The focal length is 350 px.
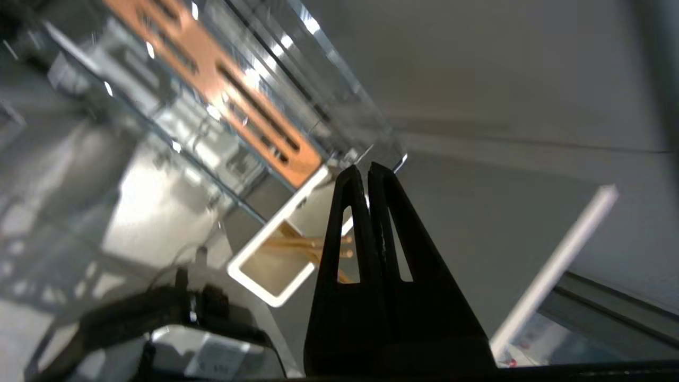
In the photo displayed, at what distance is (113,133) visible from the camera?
2.568 ft

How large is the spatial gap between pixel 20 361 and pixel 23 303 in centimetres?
15.1

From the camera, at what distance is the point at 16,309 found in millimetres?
800

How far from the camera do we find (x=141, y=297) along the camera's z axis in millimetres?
874

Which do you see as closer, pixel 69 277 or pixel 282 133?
pixel 282 133

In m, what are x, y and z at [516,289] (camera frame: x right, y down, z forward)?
(0.125, 0.064, 0.235)

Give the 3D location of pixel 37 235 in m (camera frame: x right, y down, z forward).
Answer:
(-0.674, 0.089, 0.787)

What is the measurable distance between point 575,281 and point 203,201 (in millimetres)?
843

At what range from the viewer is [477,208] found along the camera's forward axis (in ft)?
1.065

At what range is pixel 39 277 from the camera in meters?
0.801

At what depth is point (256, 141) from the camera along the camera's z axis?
340 mm

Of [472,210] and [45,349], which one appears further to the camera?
[45,349]

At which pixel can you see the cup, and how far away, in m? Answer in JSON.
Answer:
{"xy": [249, 278], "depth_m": 0.360}

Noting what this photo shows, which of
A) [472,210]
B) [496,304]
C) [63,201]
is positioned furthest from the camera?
[63,201]

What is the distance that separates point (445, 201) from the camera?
0.369 m

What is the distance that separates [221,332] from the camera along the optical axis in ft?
2.416

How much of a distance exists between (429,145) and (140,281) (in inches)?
30.89

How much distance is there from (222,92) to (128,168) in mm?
624
